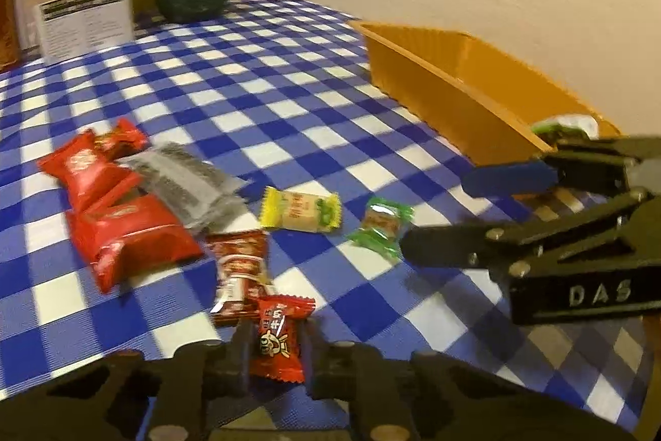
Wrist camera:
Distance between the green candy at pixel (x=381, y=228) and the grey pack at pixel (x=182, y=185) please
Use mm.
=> 118 millimeters or so.
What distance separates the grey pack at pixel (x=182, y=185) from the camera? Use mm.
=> 217 millimeters or so.
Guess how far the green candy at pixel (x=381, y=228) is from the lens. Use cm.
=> That's 21.0 centimeters.
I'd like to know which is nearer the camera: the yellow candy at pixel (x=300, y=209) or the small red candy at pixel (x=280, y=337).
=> That would be the small red candy.
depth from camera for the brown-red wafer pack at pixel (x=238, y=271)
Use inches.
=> 7.4 inches from the camera.
